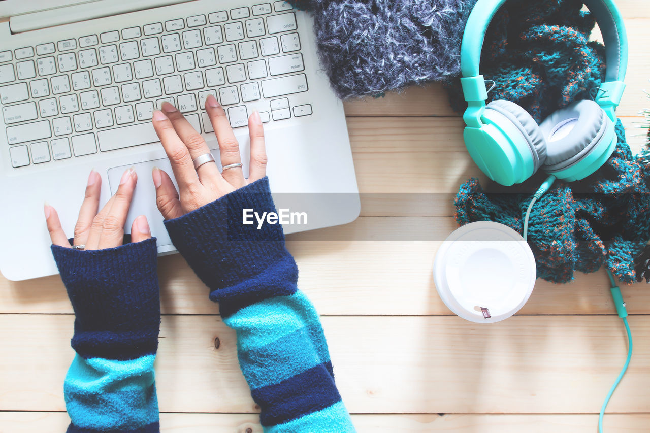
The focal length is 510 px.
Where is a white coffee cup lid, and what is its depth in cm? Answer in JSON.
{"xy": [484, 272], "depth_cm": 44.9}
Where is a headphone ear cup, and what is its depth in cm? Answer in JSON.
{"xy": [577, 139], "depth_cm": 42.2}
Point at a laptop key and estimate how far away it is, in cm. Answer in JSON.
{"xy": [134, 135], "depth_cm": 45.6}
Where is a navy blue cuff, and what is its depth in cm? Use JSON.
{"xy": [236, 249], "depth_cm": 44.1}
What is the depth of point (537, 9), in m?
0.43
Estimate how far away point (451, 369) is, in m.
0.49
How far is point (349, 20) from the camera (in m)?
0.42
